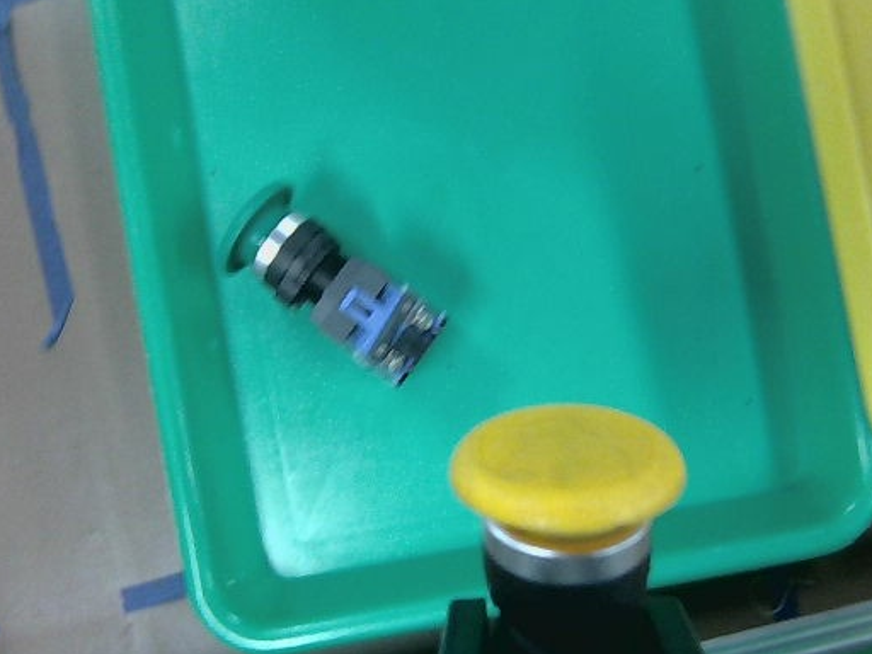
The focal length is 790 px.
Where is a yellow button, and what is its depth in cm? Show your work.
Pixel: (552, 470)
Opposite edges: (452, 472), (685, 472)
Span in pixels = 685 − 452 = 233 px
True span ≈ 4.2 cm
Distance = focal length × true span / span in pixels = 790 × 4.2 / 233 = 14.2 cm
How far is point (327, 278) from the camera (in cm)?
27.0
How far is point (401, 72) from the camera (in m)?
0.303
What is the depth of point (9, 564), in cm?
30.9
